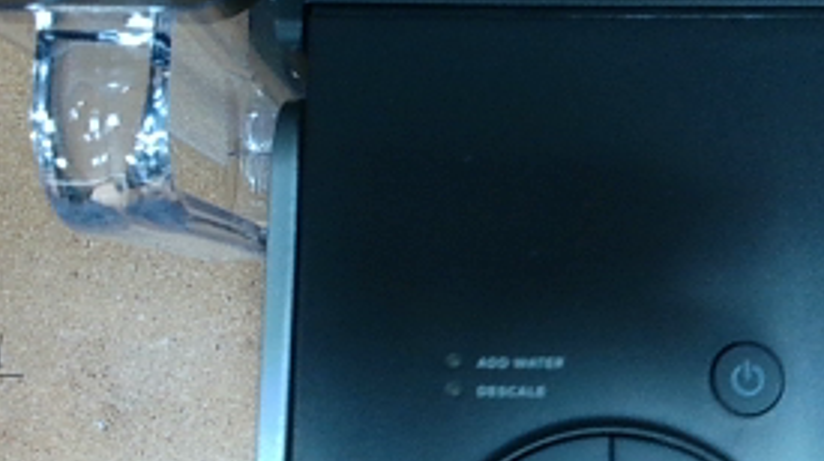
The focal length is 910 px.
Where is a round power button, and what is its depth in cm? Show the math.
Position in the image: (747, 375)
Endpoints: (714, 380), (783, 380)
Apparent size = 783 - 714 = 69 px
Physical size: about 1.2 cm
Depth = focal length * physical size / apparent size = 910 * 1.2 / 69 = 15.8 cm
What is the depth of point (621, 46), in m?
0.165
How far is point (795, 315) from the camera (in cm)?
15.9
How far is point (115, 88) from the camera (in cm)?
19.5
